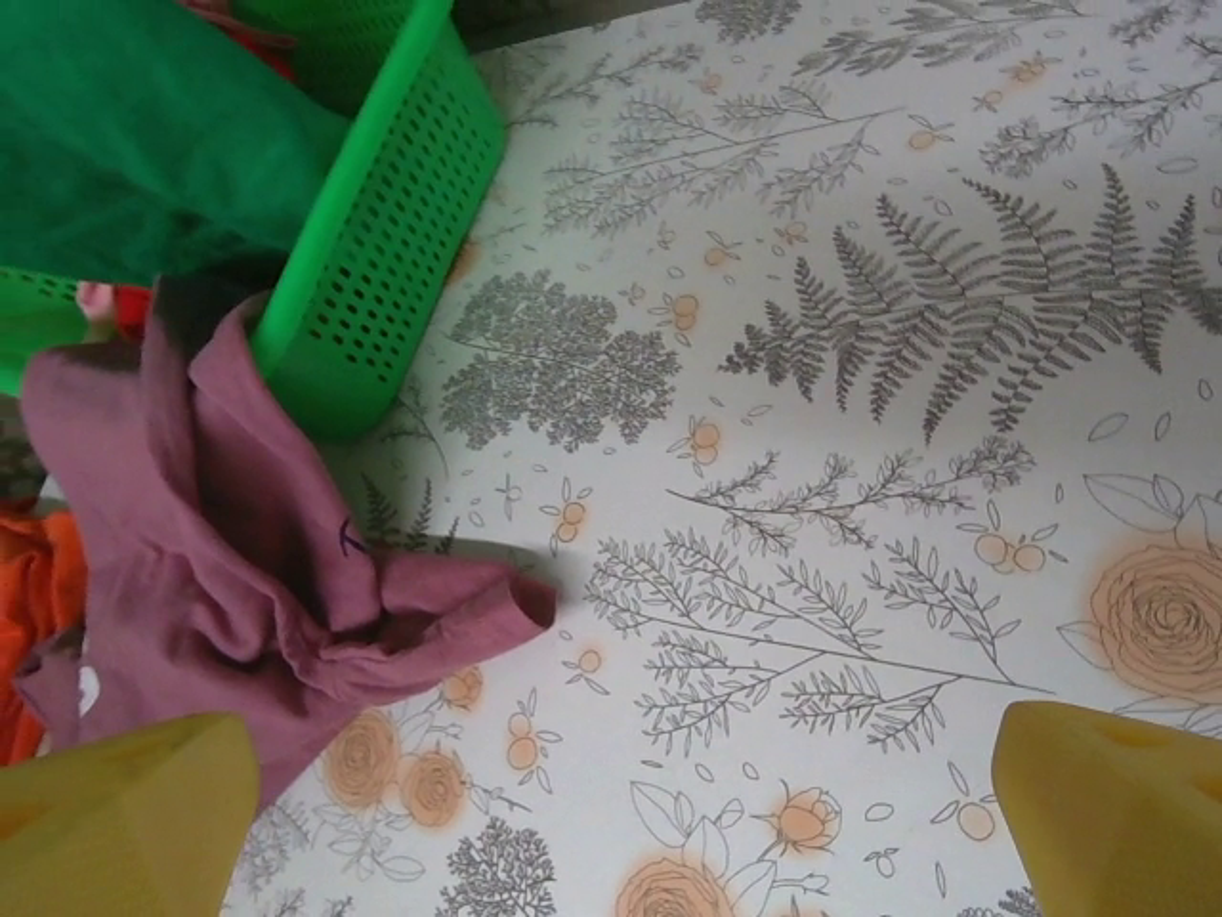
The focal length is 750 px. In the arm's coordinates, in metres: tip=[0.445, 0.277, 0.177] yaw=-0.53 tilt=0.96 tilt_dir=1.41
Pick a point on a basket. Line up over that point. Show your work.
Basket: at (382, 211)
Going straight down, the gripper lands at: (866, 769)
Gap right in the picture ≈ -0.153 m
Gap up in the picture ≈ 0.224 m
Picture right, in the arm's axes = (cos(yaw), sin(yaw)) = (cos(-0.53), sin(-0.53)) = (0.863, -0.506)
Picture up, in the arm's axes = (-sin(yaw), cos(yaw)) = (0.506, 0.863)
Move = gap right × picture right + gap up × picture up = -0.153 × (0.863, -0.506) + 0.224 × (0.506, 0.863) = (-0.019, 0.271) m
Goal = tip + move = (0.445, 0.277) + (-0.019, 0.271) = (0.426, 0.548) m
Length of the move = √((-0.019)² + 0.271²) = 0.272 m
Lined up to begin with (within 0.02 m)? 0.272 ≥ 0.02, so no
